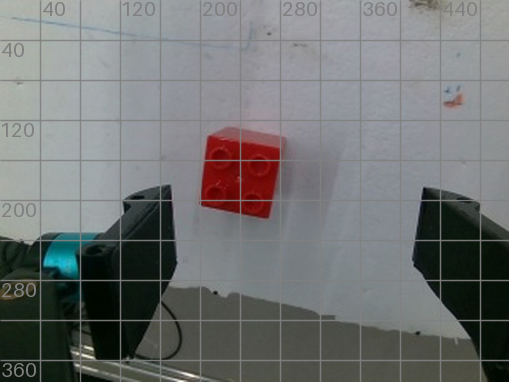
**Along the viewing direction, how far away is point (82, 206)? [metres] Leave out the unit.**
0.204

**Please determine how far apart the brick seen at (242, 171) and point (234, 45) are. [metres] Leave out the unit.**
0.068

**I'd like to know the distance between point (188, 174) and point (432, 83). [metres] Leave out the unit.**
0.131

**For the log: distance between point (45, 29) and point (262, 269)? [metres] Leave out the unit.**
0.174

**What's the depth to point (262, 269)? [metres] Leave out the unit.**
0.200

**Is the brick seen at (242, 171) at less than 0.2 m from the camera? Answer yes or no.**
Yes

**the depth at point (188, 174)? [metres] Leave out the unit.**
0.190

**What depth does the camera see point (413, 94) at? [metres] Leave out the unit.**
0.165

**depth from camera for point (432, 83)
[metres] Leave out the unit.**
0.163

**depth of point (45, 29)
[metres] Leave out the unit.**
0.180

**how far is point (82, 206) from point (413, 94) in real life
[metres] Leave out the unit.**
0.191

